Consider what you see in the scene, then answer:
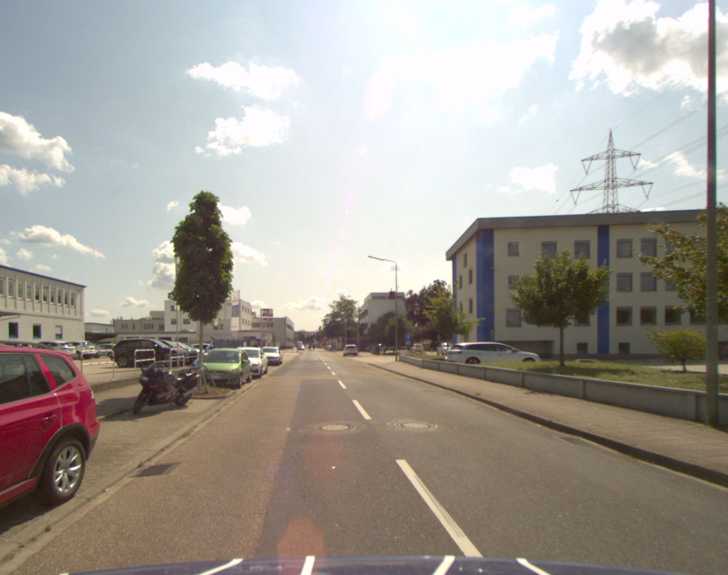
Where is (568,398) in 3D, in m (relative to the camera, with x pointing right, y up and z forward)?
(4.45, -2.53, 9.54)

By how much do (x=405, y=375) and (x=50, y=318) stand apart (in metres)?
36.6

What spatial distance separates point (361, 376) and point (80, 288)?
39240 mm

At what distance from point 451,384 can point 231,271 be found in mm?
8031

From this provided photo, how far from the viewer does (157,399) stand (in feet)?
28.6

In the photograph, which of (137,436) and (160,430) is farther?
(160,430)

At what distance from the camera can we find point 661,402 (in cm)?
853

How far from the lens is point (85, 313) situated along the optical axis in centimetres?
4109

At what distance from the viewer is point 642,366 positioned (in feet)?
35.9

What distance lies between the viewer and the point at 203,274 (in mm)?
12593

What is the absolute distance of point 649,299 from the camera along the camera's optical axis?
42.1 meters

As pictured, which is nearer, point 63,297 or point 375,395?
point 375,395

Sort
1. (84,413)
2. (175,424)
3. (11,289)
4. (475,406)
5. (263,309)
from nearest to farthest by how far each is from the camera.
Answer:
(84,413) < (175,424) < (475,406) < (11,289) < (263,309)

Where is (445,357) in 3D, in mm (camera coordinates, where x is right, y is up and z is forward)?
(4032, -3697, 21652)

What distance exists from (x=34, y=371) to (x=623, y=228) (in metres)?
45.8

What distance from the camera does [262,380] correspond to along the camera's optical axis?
18674mm

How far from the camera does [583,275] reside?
14877 millimetres

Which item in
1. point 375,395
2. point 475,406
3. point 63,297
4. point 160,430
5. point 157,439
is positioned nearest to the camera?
point 157,439

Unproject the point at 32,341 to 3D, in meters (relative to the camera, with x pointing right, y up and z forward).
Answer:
(-29.45, -4.57, 32.60)

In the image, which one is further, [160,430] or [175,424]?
[175,424]

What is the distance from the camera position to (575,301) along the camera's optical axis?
14.2 metres

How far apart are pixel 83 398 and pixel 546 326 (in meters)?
40.5

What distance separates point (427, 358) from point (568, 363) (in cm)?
1264
